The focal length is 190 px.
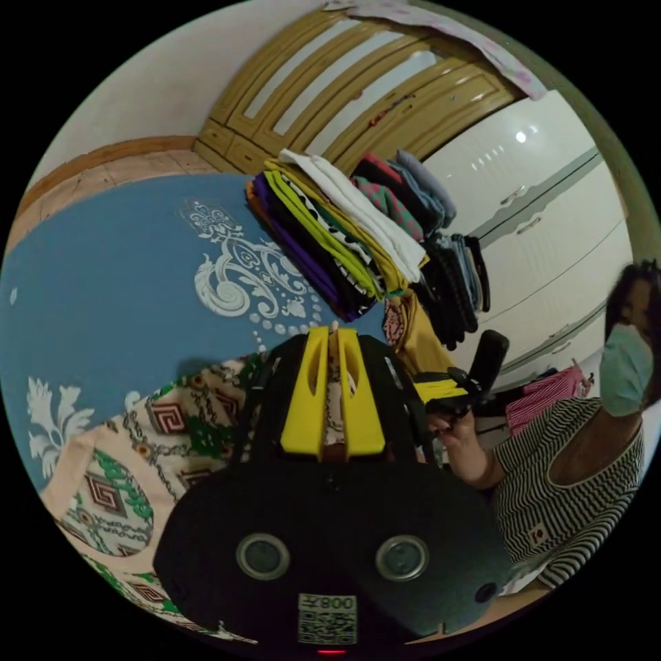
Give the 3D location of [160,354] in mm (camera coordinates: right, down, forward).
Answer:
(-208, 23, 178)

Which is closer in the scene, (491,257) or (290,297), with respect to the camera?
(290,297)

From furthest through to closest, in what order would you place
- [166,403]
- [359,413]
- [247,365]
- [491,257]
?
[491,257] → [247,365] → [166,403] → [359,413]

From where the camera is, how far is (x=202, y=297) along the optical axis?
0.246 metres

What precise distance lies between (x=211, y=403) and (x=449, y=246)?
0.996 metres

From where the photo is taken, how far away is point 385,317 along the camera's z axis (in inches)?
23.41

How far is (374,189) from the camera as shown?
64.2 centimetres

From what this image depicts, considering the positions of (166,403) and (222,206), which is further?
(222,206)

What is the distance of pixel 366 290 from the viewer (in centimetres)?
38.7

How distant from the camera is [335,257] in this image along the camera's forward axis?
0.372 meters

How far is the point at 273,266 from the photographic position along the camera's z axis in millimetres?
375

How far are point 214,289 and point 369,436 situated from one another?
0.989 ft

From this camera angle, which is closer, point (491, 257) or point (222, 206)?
point (222, 206)

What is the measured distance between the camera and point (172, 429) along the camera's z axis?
15.4 centimetres

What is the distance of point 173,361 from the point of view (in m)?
0.187

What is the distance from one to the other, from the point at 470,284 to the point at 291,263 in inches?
33.58

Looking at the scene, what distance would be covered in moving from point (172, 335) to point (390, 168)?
98.1 cm

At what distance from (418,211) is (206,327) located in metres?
0.901

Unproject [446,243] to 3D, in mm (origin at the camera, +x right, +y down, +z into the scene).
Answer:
(527, -431, 749)

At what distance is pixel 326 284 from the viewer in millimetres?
405

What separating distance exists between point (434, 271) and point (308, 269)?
2.114ft

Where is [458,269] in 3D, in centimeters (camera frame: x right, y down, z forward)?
(55.3, -29.5, 72.3)

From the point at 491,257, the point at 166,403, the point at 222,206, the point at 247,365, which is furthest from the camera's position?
the point at 491,257
